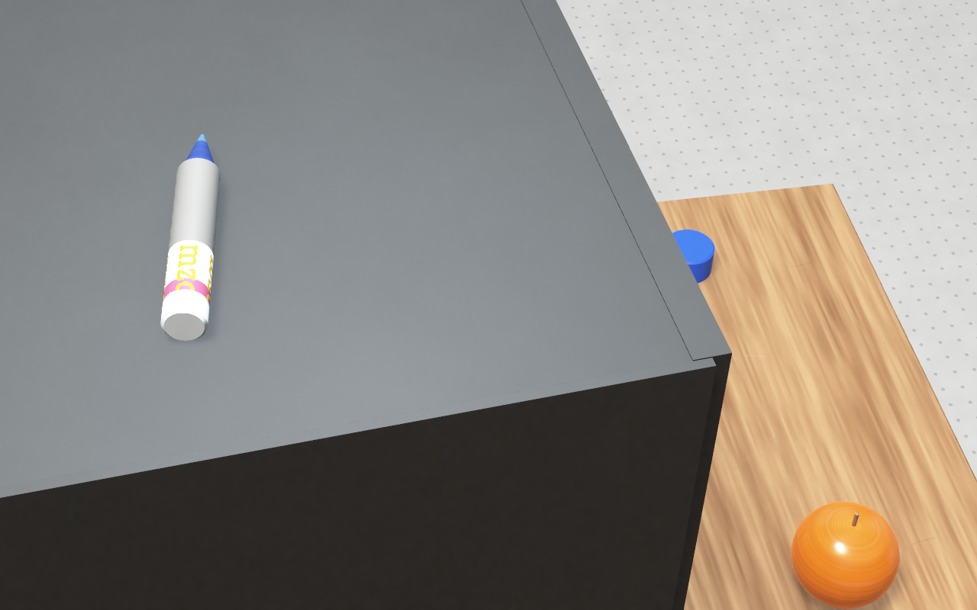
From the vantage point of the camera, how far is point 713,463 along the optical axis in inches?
43.30

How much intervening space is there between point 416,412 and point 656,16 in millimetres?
2574

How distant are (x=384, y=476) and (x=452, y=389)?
0.03 meters

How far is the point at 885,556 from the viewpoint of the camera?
99.3cm

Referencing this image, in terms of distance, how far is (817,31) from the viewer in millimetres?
3003

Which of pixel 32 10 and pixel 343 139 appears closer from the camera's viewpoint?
pixel 343 139

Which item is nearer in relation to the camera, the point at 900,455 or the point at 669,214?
the point at 900,455

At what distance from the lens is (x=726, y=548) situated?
1.05 metres

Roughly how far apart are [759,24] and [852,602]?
213.3 cm

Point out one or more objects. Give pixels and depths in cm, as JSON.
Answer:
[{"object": "marker", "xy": [191, 246], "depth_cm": 54.6}]

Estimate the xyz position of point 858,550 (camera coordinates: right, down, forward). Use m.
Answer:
(0.208, 0.138, 0.989)

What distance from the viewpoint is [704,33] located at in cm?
298.8

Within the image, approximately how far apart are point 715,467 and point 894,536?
5.23 inches

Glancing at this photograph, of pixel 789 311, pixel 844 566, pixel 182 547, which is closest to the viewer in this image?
pixel 182 547

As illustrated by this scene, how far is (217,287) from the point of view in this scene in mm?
554

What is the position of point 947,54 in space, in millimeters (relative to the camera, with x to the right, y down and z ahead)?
(776, -424, 2968)

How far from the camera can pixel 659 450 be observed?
559 mm

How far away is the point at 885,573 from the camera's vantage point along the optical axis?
0.99m
